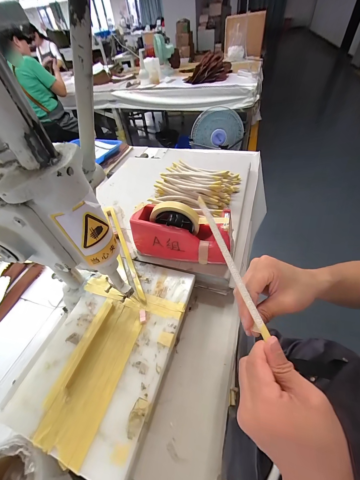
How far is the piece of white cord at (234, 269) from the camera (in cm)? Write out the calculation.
Edge pixels: (198, 197), (268, 340)
True span ≈ 20.5 cm
Apparent span = √((268 − 198)² + (340 − 197)²) = 159 px
Focal length ≈ 200 px
Depth = focal length × true span ÷ apparent span = 200 × 20.5 ÷ 159 = 25.8 cm
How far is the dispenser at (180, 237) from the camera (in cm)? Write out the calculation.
Edge pixels: (131, 230), (231, 238)
True span ≈ 20.3 cm
Apparent span = √((231 − 131)² + (238 − 230)²) = 100 px
Depth = focal length × true span ÷ apparent span = 200 × 20.3 ÷ 100 = 40.6 cm
